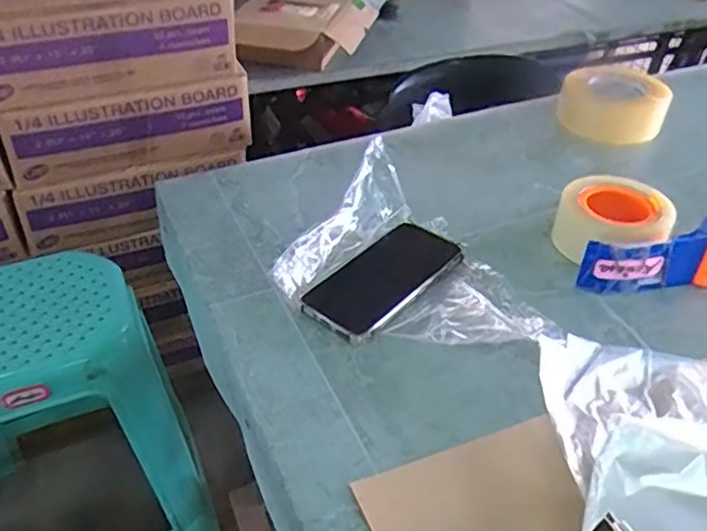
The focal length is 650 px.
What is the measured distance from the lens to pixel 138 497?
1.444 m

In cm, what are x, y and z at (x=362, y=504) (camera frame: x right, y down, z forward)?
(0.6, 16.8, 45.9)

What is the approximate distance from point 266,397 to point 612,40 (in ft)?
5.011

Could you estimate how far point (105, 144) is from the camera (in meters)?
1.176

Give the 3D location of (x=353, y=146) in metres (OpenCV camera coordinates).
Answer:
(0.000, -0.155, 0.849)

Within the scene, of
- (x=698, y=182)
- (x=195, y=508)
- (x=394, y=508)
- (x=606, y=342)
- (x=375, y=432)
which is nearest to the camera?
(x=394, y=508)

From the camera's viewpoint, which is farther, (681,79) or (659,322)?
(681,79)

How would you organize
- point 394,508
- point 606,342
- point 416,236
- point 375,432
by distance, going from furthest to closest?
point 416,236 > point 606,342 > point 375,432 > point 394,508

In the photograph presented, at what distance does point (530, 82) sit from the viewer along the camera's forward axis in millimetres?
1451

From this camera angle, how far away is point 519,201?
789mm

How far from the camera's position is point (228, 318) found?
611mm

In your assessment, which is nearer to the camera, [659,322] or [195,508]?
[659,322]

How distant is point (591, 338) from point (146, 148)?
906mm

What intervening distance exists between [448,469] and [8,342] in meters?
0.752

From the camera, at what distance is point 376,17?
5.282 feet

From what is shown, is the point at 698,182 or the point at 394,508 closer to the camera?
the point at 394,508

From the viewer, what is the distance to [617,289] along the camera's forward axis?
647 millimetres

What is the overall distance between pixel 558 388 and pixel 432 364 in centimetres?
10.3

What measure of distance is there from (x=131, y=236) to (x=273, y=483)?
0.886 metres

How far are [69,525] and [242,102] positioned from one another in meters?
0.998

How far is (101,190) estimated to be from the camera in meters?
1.204

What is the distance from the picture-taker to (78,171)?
3.859 ft

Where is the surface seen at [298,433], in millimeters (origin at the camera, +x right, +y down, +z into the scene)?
(-44, 132, 511)
